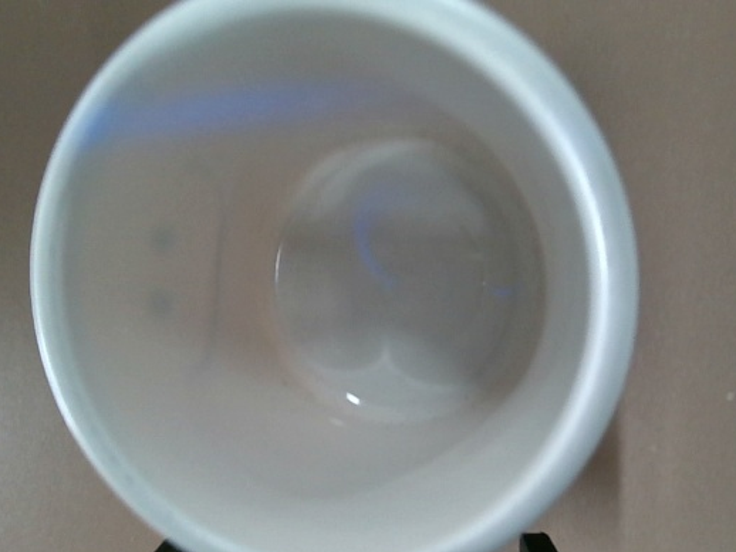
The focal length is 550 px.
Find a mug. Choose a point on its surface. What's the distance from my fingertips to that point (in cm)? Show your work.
Where the fingertips would meet: at (359, 542), depth ≈ 16.4 cm
Mug: at (337, 273), depth ≈ 16.8 cm
Forward = object depth − fingertip depth = 16.8 − 16.4 = 0.4 cm
Right of the fingertips ≈ -0.7 cm
Down from the fingertips ≈ -8.1 cm
Total distance = √(forward² + right² + down²) = √(0.4² + (-0.7)² + (-8.1)²) = 8.1 cm
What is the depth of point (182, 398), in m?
0.113
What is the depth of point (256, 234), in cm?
15.8
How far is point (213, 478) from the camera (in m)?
0.102
